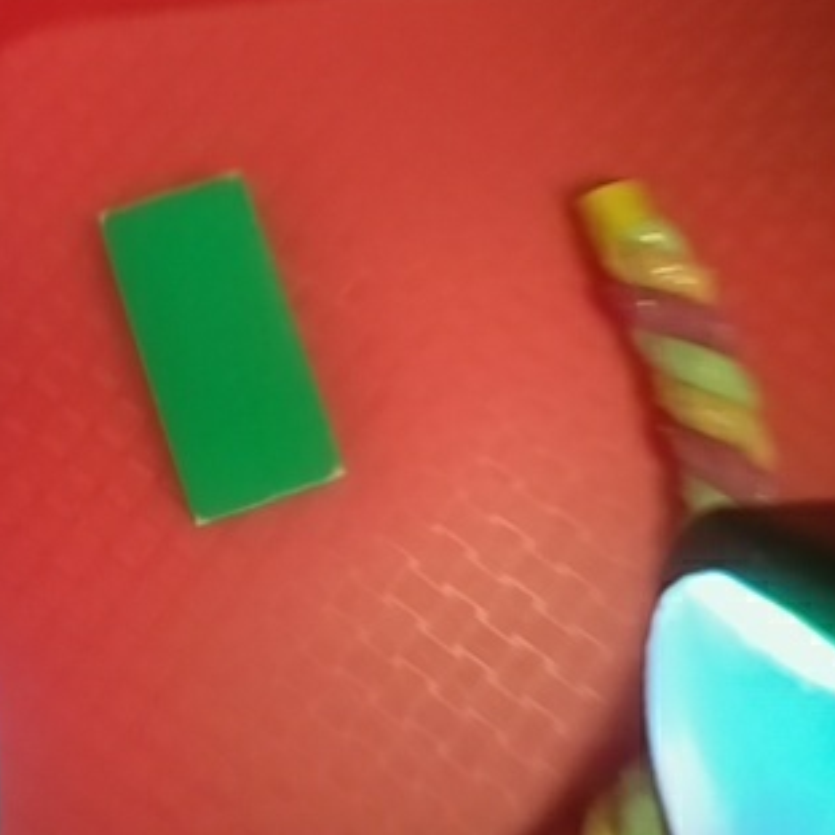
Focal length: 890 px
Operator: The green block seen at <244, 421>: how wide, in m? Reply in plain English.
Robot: The physical width of the green block seen at <244, 421> comes out to 0.028 m.
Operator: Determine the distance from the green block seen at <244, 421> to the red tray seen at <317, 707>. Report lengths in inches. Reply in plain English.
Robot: distance from the green block seen at <244, 421> to the red tray seen at <317, 707> is roughly 2.2 in
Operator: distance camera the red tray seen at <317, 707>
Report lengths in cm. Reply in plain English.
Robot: The estimated depth of the red tray seen at <317, 707> from the camera is 16.1 cm.
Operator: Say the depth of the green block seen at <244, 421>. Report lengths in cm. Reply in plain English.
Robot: From the lens, the green block seen at <244, 421> is about 15.7 cm away.
